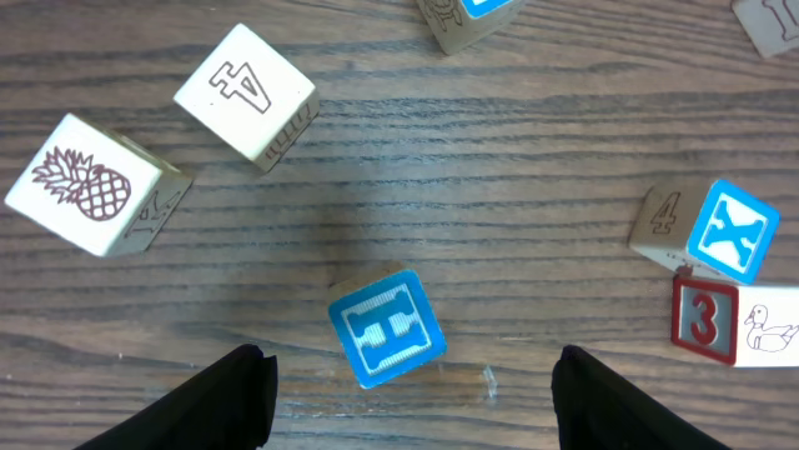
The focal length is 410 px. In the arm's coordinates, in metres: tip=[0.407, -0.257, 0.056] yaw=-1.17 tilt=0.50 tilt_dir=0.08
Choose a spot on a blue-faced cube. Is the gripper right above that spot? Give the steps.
Blue-faced cube: pixel (705, 226)
Where the gripper would land: (380, 337)
Offset right in the picture ~ 0.115 m
Offset up in the picture ~ 0.036 m
Picture right, in the arm's axes = (cos(yaw), sin(yaw)) = (cos(-1.17), sin(-1.17)) = (0.390, -0.921)
Picture up, in the arm's axes = (-sin(yaw), cos(yaw)) = (0.921, 0.390)
Move = offset right * picture right + offset up * picture up = 0.115 * (0.390, -0.921) + 0.036 * (0.921, 0.390) = (0.078, -0.092) m
Goal = tip + move = (0.407, -0.257) + (0.078, -0.092) = (0.485, -0.349) m
Length of the move = sqrt(0.078**2 + (-0.092)**2) = 0.121 m
Lined up (within 0.02 m)? 0.121 >= 0.02, so no
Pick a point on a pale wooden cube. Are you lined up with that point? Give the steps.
Pale wooden cube: pixel (98, 191)
Where the gripper would land: (380, 337)
Offset right in the picture ~ -0.081 m
Offset up in the picture ~ 0.043 m
Picture right, in the arm's axes = (cos(yaw), sin(yaw)) = (cos(-1.17), sin(-1.17)) = (0.390, -0.921)
Picture up, in the arm's axes = (-sin(yaw), cos(yaw)) = (0.921, 0.390)
Move = offset right * picture right + offset up * picture up = -0.081 * (0.390, -0.921) + 0.043 * (0.921, 0.390) = (0.008, 0.091) m
Goal = tip + move = (0.407, -0.257) + (0.008, 0.091) = (0.415, -0.166) m
Length of the move = sqrt(0.008**2 + 0.091**2) = 0.091 m
Lined up (within 0.02 m)? 0.091 >= 0.02, so no
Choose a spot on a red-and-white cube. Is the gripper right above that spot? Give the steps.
Red-and-white cube: pixel (733, 320)
Where the gripper would land: (380, 337)
Offset right in the picture ~ 0.130 m
Offset up in the picture ~ 0.001 m
Picture right, in the arm's axes = (cos(yaw), sin(yaw)) = (cos(-1.17), sin(-1.17)) = (0.390, -0.921)
Picture up, in the arm's axes = (-sin(yaw), cos(yaw)) = (0.921, 0.390)
Move = offset right * picture right + offset up * picture up = 0.130 * (0.390, -0.921) + 0.001 * (0.921, 0.390) = (0.052, -0.119) m
Goal = tip + move = (0.407, -0.257) + (0.052, -0.119) = (0.459, -0.376) m
Length of the move = sqrt(0.052**2 + (-0.119)**2) = 0.130 m
Lined up (within 0.02 m)? 0.130 >= 0.02, so no
